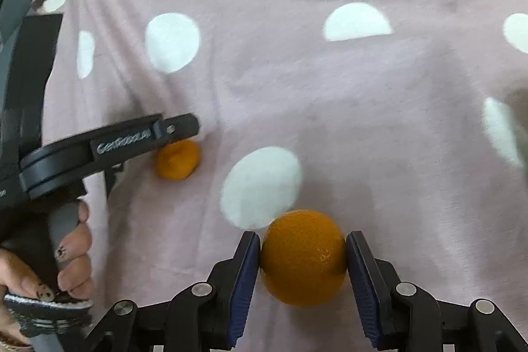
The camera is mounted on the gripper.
Given the orange at (303, 252) and the spotted cloth, the farther one from the lens is the spotted cloth.
The orange at (303, 252) is roughly 36 millimetres across.
